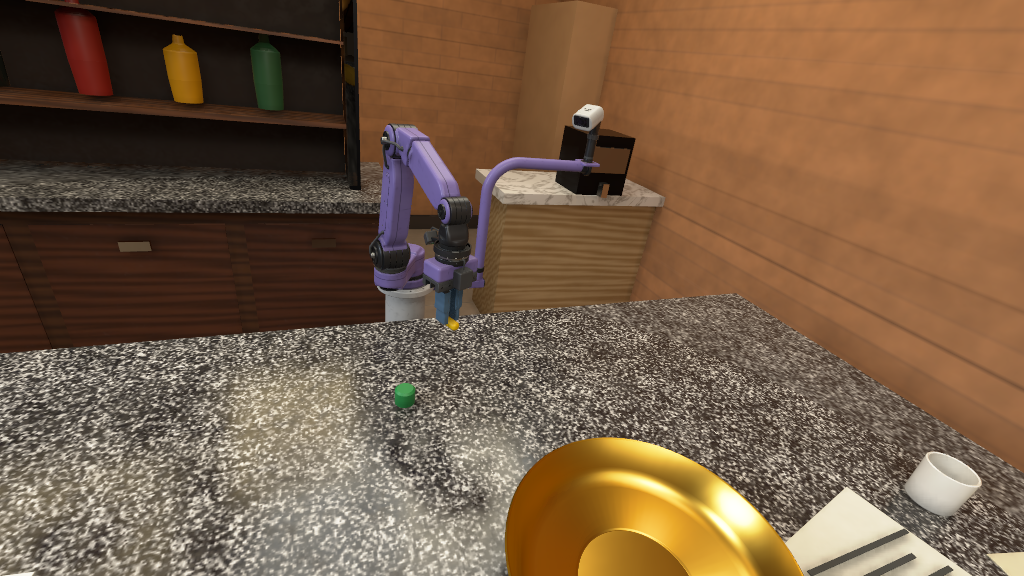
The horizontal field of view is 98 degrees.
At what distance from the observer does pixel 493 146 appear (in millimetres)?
4304

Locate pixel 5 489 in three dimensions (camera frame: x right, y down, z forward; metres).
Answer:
(-0.728, 0.290, 0.643)

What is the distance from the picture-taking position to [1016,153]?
4.588 ft

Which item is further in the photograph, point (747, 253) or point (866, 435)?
point (747, 253)

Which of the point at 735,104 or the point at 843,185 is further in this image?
the point at 735,104

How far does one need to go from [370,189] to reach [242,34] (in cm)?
80.1

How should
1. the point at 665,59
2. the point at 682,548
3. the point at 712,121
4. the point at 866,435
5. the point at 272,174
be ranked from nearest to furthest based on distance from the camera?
the point at 682,548 → the point at 866,435 → the point at 272,174 → the point at 712,121 → the point at 665,59

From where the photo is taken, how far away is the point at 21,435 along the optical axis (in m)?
0.72

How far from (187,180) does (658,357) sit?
2021 mm

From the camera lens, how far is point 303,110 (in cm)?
211.0

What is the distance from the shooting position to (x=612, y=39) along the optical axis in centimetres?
326.1

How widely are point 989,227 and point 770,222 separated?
2.591 ft

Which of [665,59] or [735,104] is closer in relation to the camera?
[735,104]

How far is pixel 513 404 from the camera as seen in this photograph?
942 millimetres

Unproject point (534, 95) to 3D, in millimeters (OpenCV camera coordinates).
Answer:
(188, -1612, 3748)

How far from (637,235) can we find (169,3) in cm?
262.7

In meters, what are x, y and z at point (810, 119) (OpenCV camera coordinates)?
(1.320, -0.745, 1.979)

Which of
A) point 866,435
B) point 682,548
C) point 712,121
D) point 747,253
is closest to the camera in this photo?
point 682,548

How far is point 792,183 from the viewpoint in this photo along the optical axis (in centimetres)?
207.1

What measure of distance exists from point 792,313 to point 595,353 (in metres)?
1.46

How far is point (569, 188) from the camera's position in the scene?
267.2cm

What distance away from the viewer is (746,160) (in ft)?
7.51

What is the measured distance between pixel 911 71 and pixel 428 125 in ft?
10.83
